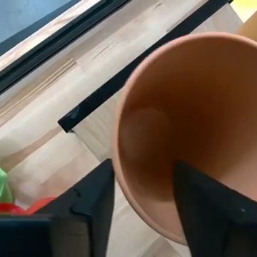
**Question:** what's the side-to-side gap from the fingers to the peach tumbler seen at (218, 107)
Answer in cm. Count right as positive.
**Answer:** 4.1

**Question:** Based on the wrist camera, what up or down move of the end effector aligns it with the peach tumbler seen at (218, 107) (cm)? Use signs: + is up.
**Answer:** 2.3

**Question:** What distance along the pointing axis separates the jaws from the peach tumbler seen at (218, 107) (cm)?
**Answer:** 3.0

